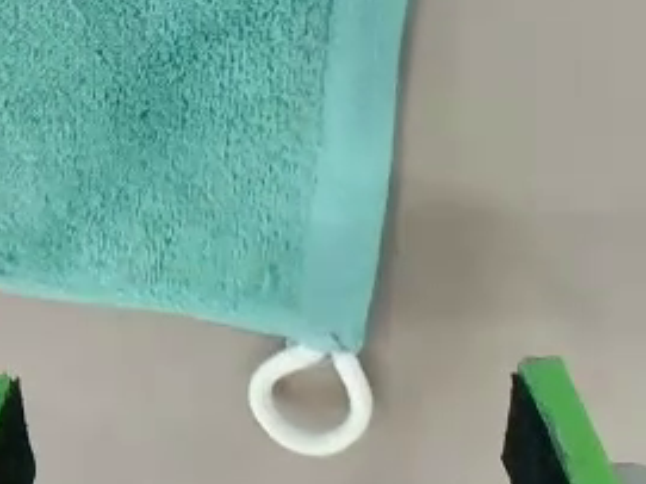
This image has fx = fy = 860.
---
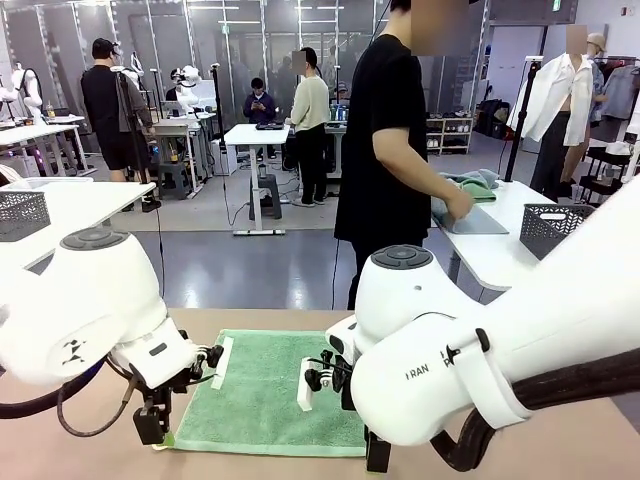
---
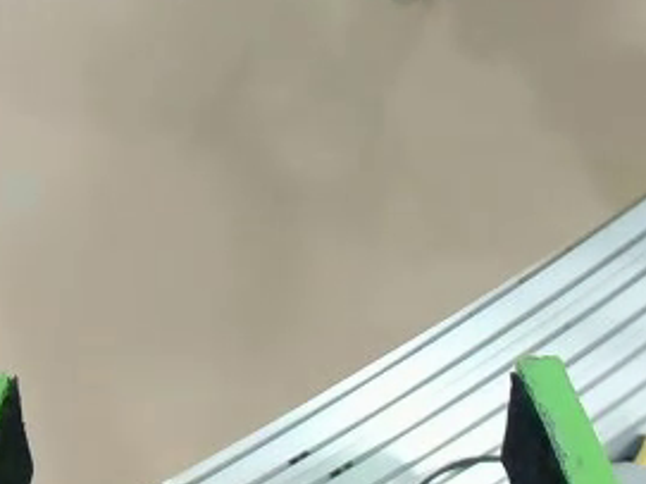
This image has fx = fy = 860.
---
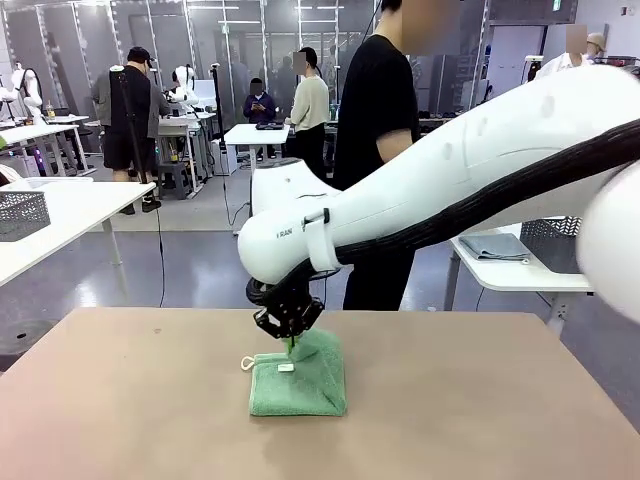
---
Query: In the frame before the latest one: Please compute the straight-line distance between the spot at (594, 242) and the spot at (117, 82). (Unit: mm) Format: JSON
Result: {"result_mm": 456}
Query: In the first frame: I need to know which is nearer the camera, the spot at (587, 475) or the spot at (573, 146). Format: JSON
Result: {"result": "spot at (587, 475)"}
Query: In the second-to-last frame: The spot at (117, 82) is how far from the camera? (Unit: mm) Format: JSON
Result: {"result_mm": 672}
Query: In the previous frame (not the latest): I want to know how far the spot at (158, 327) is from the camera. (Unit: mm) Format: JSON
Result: {"result_mm": 663}
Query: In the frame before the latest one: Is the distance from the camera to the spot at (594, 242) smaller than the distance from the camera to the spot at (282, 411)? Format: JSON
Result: {"result": false}
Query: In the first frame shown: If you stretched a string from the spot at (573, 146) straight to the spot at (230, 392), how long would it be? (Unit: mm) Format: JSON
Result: {"result_mm": 102}
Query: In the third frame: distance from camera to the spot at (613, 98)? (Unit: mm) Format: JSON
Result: {"result_mm": 659}
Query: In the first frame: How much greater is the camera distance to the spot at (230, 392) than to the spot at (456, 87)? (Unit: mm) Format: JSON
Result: {"result_mm": 38}
